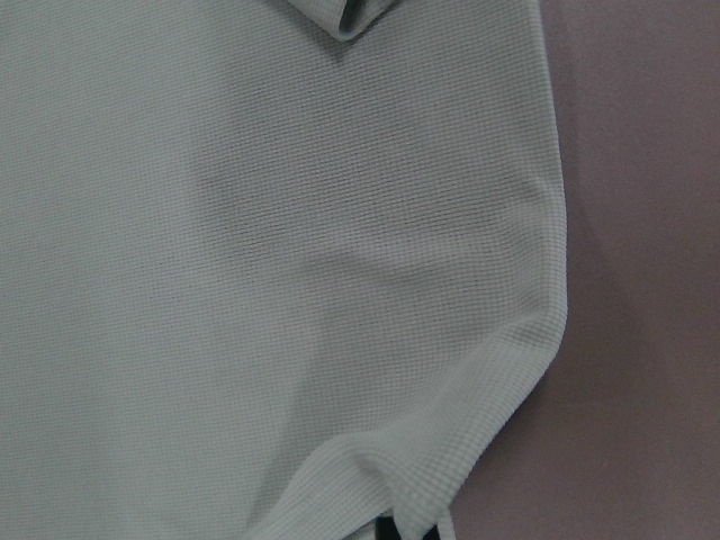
[INFO] the surface at 693,120 ↔ the surface at 431,119 distance: 0.10 metres
[INFO] the surface at 142,459 z-depth: 0.25 metres
[INFO] depth to the surface at 431,119: 0.22 metres
[INFO] deeper object, the surface at 693,120 vs the surface at 115,208: the surface at 115,208
[INFO] the surface at 495,44 depth estimate: 0.22 metres
